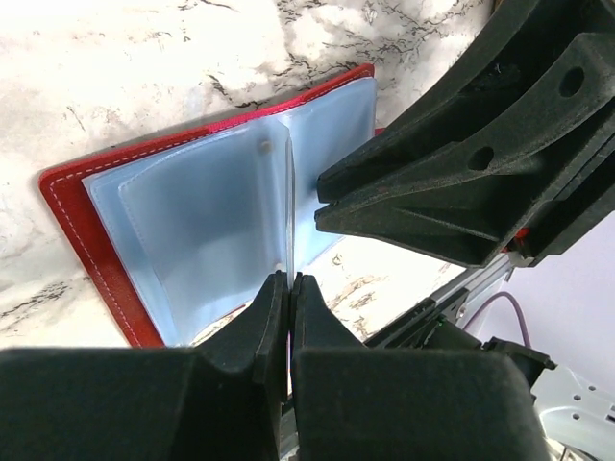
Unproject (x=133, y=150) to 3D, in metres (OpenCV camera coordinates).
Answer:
(-0.062, -0.030, 0.132)

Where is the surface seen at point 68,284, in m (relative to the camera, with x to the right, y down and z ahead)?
(-0.091, 0.019, 0.141)

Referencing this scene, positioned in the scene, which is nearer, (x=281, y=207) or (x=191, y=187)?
(x=191, y=187)

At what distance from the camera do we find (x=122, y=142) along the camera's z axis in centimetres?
13.1

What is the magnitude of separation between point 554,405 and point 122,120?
43.3 cm

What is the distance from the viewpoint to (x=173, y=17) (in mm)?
125

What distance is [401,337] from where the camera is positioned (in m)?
0.436

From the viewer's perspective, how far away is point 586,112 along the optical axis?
0.326ft

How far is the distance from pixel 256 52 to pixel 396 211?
8.7 centimetres

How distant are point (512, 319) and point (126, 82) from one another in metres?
0.777

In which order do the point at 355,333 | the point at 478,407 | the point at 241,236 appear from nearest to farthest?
the point at 478,407 < the point at 241,236 < the point at 355,333

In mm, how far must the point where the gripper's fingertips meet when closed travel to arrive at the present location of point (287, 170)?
56

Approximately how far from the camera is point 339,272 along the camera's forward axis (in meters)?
0.277

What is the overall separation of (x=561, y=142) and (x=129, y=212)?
0.148 metres

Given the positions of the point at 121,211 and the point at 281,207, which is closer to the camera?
the point at 121,211

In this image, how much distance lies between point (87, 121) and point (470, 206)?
0.475ft

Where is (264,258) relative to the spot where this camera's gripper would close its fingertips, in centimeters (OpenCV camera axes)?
(-1.7, -0.7, 4.6)

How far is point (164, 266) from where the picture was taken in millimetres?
158

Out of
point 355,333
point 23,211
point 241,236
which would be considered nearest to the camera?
point 23,211

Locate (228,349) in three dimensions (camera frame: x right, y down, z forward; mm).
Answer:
(-17, 23, 76)

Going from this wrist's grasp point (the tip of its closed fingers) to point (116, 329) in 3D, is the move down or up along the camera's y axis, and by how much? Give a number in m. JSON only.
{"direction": "down", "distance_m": 0.023}

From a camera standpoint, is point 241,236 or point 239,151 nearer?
point 239,151

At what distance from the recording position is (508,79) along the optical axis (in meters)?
0.142

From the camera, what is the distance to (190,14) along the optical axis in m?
0.128

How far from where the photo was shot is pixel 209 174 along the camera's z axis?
0.504 feet

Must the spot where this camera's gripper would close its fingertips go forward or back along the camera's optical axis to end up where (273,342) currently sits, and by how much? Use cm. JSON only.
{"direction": "back", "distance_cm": 6.8}

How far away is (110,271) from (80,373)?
12.8 centimetres
